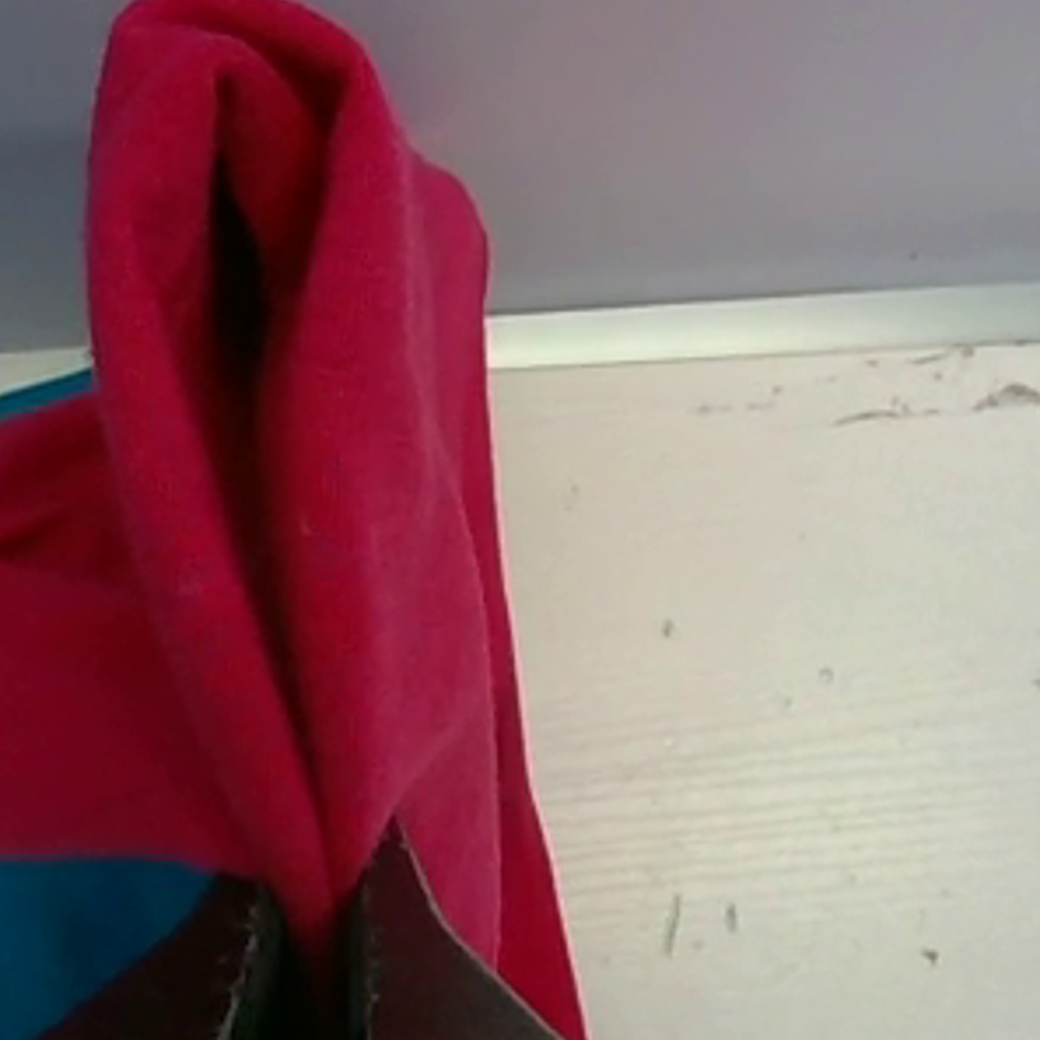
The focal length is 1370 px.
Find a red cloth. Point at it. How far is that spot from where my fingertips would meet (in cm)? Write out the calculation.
Where the fingertips would meet: at (318, 902), depth ≈ 14.8 cm
Red cloth: at (173, 614), depth ≈ 12.5 cm
Forward = object depth - fingertip depth = 12.5 - 14.8 = -2.3 cm
Right of the fingertips ≈ -1.2 cm
Down from the fingertips ≈ -3.0 cm
Distance = √(forward² + right² + down²) = √((-2.3)² + (-1.2)² + (-3.0)²) = 4.0 cm
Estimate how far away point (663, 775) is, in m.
0.353
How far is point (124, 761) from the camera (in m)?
0.148
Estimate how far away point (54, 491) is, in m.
0.163
